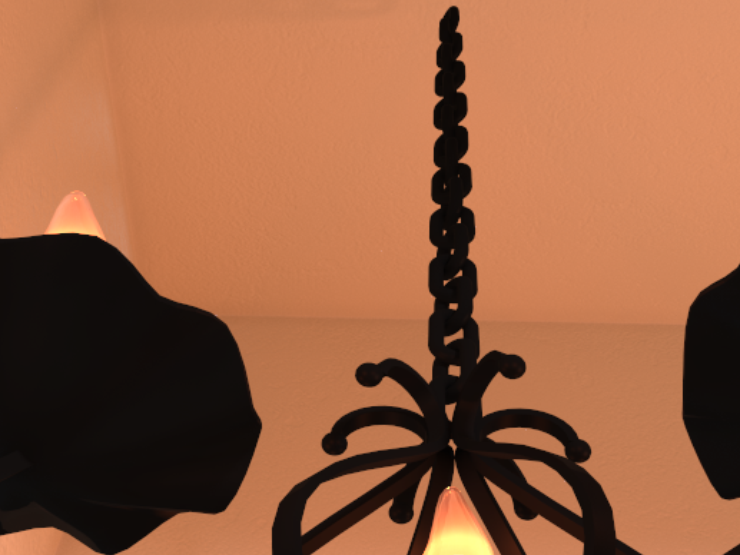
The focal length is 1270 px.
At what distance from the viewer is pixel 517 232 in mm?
1456

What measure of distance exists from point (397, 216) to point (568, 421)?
1.00ft

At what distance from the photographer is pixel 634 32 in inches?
51.7

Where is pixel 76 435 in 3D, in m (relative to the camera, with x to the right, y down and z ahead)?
(-0.09, 0.05, 0.38)

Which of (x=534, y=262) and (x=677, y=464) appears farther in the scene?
(x=534, y=262)

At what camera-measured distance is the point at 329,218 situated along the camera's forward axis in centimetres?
146

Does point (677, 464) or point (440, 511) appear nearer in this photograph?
point (440, 511)

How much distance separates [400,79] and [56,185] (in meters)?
0.38

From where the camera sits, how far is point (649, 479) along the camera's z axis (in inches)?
49.9

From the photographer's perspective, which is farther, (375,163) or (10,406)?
(375,163)

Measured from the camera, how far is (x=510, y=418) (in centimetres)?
69

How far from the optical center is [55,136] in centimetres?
118

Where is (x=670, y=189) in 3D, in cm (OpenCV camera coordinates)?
(34, -10, 141)

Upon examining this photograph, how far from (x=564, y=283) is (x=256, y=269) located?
0.36 meters

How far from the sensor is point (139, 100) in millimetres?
1385

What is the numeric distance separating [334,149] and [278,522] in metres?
0.93

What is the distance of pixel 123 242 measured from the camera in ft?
4.75

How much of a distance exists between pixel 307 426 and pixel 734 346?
1010mm

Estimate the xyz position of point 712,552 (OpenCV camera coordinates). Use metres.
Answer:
(0.32, 0.26, 1.18)

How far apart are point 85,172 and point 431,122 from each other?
37 centimetres

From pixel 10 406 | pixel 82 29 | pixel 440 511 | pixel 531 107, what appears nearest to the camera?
pixel 10 406

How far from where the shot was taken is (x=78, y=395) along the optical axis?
38 cm

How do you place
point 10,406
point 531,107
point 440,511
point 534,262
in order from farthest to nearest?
point 534,262 > point 531,107 > point 440,511 > point 10,406
